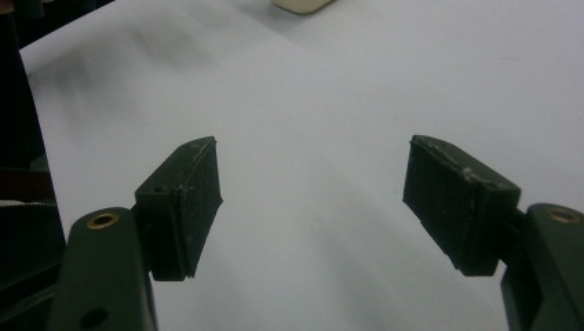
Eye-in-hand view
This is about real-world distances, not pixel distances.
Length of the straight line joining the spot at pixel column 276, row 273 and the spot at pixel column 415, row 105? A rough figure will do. Best guess: 0.15 m.
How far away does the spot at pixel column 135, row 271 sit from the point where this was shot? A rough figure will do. Roughly 0.06 m from the viewpoint.
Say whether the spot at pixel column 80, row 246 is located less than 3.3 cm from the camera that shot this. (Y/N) N
